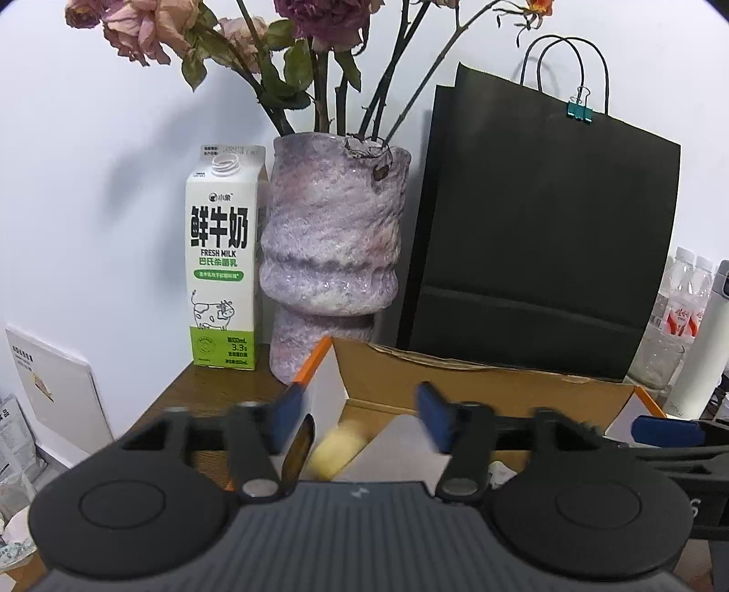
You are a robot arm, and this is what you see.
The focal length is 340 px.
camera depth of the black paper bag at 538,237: 26.8 centimeters
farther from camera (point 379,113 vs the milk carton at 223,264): The milk carton at 223,264
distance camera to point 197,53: 17.7 centimeters
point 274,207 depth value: 27.6 centimeters
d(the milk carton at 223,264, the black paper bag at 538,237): 29.2 centimeters
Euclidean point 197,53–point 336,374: 29.2 centimeters
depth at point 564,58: 28.2 centimeters
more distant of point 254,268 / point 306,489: Point 254,268
